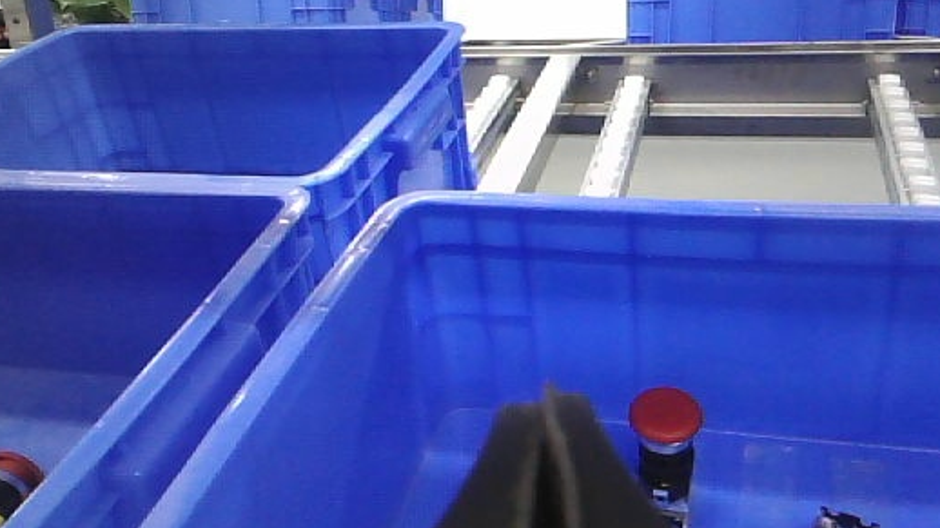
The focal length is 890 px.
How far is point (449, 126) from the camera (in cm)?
78.2
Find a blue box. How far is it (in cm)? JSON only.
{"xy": [340, 111], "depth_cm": 87.4}
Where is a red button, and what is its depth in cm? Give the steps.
Pixel: (666, 414)
Edges: (630, 415), (703, 415)
Size in the image = 703 - 630 = 73 px
Real size ≈ 3.8 cm
Depth = focal length × real size / size in the image = 890 × 3.8 / 73 = 46.3 cm
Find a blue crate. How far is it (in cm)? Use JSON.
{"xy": [897, 365], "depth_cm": 50.3}
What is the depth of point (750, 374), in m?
0.528
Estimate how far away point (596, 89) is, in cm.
116.2
